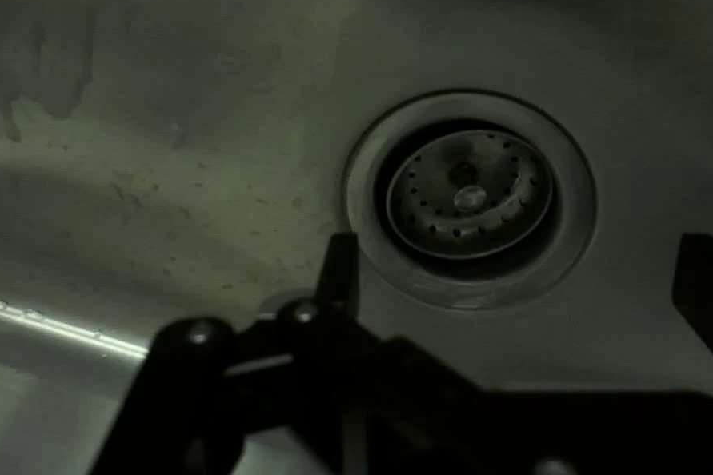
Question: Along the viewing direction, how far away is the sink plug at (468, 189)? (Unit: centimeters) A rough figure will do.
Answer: 28 cm

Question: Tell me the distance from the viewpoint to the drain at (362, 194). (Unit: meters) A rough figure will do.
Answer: 0.28 m

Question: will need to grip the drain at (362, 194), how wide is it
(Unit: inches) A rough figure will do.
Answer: 5 in

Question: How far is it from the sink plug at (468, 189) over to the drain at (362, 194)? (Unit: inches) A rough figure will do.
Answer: 2 in

